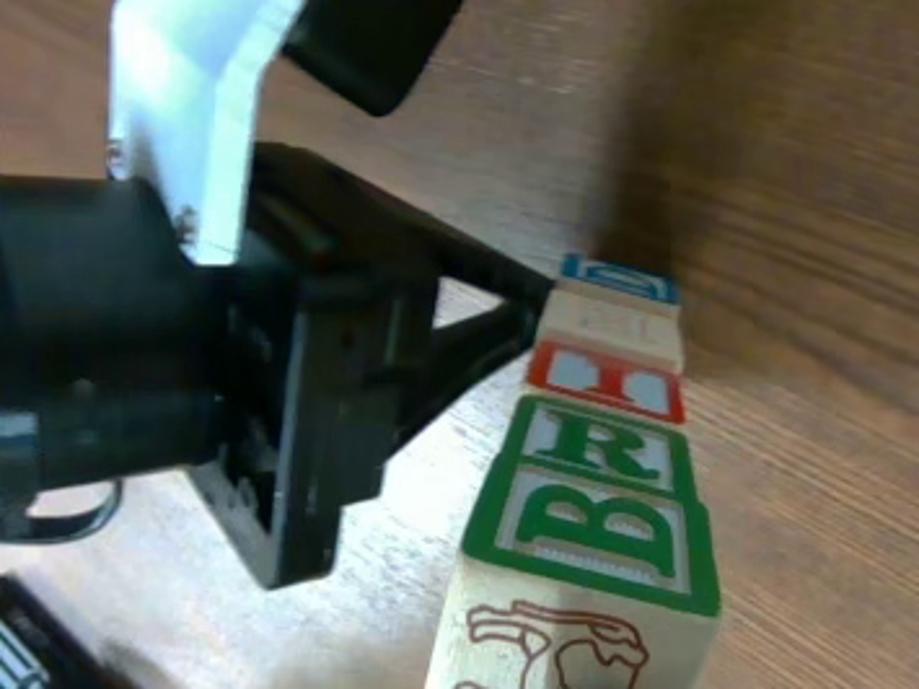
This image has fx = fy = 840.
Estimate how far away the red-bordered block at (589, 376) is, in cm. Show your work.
Actual span ≈ 2.8 cm
Edges: (531, 361), (682, 400)
Span in the image = √((682 - 531)² + (400 - 361)²) = 156 px
Depth = focal length × actual span / span in the image = 840 × 2.8 / 156 = 15.1 cm
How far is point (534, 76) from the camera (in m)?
0.24
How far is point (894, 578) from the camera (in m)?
0.21
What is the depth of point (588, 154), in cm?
23.2
